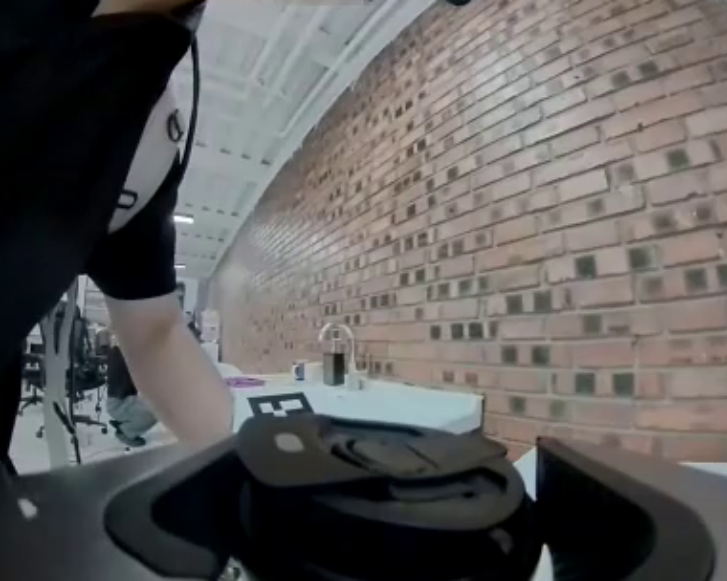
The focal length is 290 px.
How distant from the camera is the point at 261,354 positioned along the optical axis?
7.490 feet

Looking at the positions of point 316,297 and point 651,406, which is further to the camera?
point 316,297

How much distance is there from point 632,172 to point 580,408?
1.604 feet

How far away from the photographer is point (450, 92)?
85.0cm

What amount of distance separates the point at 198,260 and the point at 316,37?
3.946 m

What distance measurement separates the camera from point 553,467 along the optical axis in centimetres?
7.9

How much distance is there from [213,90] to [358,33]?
128.6 centimetres

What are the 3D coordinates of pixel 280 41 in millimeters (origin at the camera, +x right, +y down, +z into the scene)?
(-523, -1475, 1401)

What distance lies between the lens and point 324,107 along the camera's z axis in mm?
1779

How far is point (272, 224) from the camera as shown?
2.398 meters

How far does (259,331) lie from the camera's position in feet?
7.809

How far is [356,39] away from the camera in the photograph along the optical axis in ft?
4.146

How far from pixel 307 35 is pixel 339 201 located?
3.412 feet

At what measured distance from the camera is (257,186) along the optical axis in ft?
10.095

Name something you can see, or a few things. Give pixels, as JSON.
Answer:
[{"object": "black lid", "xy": [387, 516]}]

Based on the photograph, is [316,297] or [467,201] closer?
[467,201]

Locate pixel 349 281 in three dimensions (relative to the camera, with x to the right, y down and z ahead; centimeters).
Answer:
(-6.2, -3.7, 124.1)
